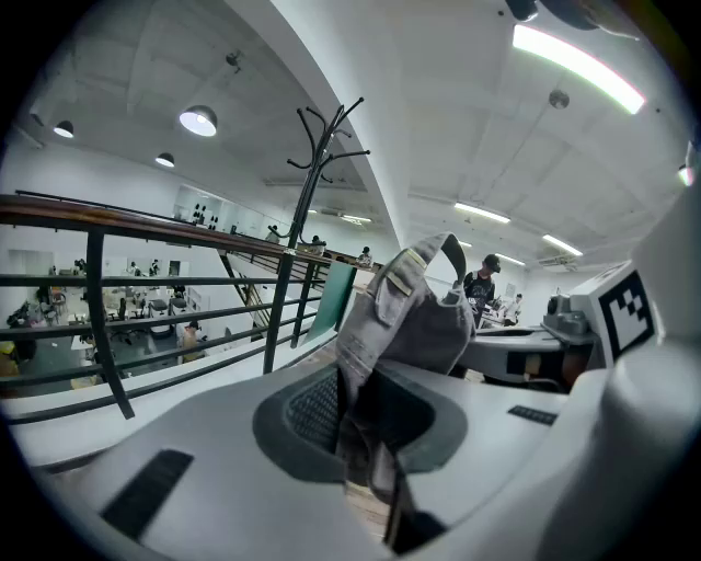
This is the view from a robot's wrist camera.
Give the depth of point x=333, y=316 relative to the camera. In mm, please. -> 2007
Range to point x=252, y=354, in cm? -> 102.4
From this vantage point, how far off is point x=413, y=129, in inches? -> 82.9
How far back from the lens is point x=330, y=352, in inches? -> 70.3
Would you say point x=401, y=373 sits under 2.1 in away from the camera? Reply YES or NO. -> NO.
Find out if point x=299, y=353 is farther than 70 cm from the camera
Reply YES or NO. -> YES.
